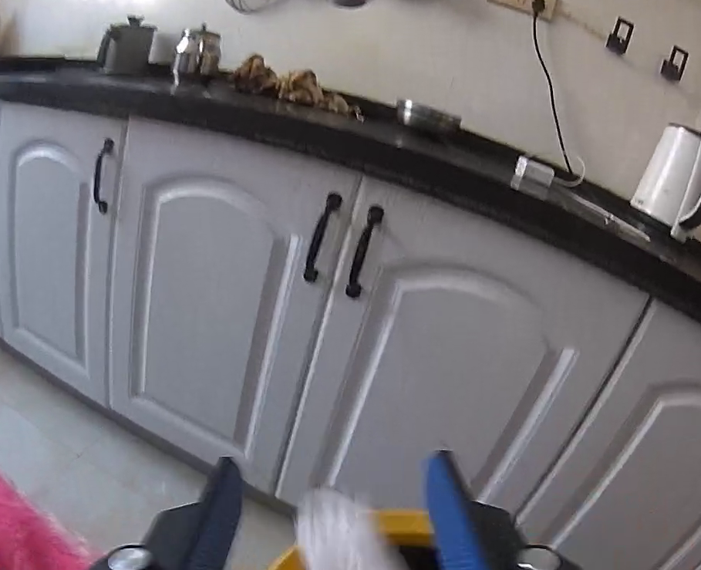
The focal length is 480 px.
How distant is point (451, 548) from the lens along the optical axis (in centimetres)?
8.9

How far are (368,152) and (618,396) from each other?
17.71 inches

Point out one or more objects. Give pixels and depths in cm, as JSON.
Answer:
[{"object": "counter", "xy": [408, 145], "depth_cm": 54.6}, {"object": "white cabinets", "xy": [207, 299], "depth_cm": 71.1}]

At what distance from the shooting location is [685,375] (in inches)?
20.00

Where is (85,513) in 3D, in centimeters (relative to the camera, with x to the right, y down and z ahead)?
(-51.3, 42.4, 73.3)

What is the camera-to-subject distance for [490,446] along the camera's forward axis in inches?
24.90

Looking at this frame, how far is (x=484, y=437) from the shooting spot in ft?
2.069

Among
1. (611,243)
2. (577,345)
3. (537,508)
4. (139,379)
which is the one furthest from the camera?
(139,379)

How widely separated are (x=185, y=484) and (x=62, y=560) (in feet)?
2.556

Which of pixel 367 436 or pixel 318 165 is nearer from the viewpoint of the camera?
pixel 318 165

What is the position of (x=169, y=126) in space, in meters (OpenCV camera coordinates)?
(-0.261, -0.241, 0.639)

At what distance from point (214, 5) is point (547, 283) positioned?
3.722 feet

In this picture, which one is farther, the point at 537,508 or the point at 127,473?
the point at 127,473

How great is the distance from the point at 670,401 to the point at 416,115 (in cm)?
69.5

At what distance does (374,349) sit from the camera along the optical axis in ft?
2.119

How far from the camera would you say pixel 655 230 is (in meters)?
0.791

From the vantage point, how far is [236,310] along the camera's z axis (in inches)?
27.56

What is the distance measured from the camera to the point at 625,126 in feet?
2.995
